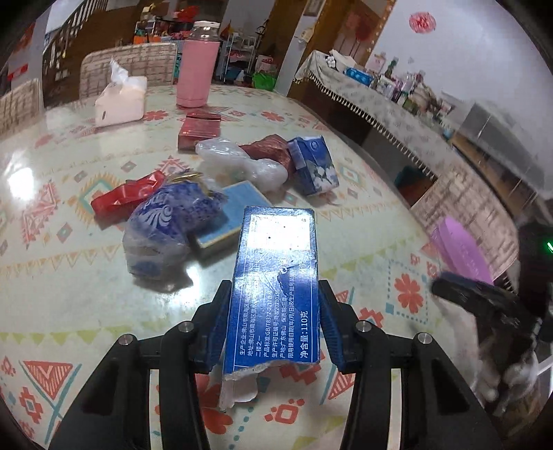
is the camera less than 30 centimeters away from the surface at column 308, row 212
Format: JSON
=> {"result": true}
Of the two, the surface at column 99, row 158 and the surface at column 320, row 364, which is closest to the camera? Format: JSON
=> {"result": "surface at column 320, row 364"}
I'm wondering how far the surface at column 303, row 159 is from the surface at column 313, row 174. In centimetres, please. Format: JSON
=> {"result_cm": 2.2}
